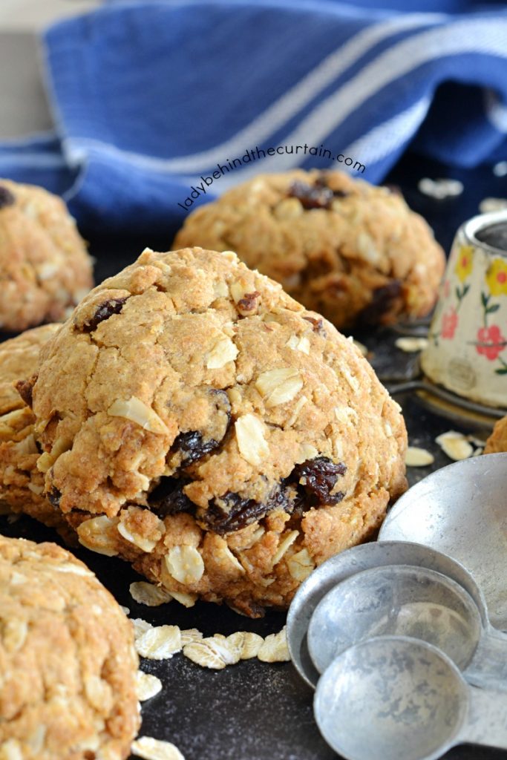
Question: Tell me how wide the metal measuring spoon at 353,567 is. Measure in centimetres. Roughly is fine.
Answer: 3 centimetres

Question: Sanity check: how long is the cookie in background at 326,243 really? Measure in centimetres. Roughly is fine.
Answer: 7 centimetres

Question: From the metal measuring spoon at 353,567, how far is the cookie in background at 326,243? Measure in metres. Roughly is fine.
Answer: 0.13 metres

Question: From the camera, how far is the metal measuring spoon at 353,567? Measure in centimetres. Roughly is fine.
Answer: 28 centimetres

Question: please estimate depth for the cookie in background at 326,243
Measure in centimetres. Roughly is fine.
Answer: 39 centimetres

